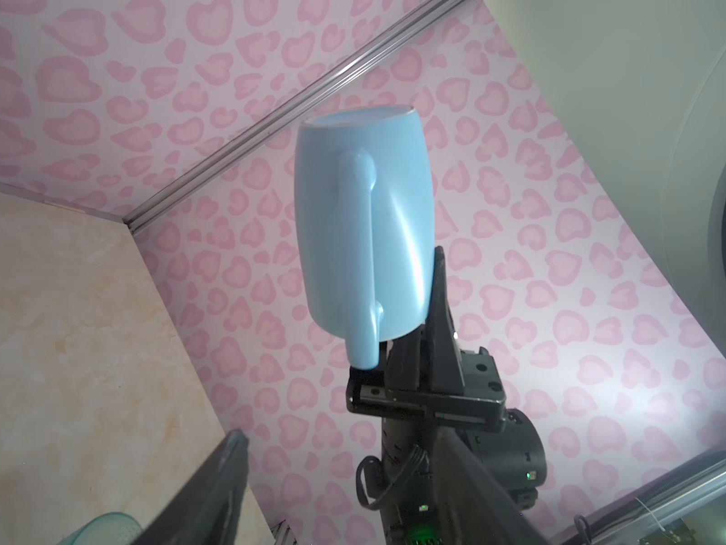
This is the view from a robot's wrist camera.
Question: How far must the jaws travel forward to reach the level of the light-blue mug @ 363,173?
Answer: That'd be 0.072m.

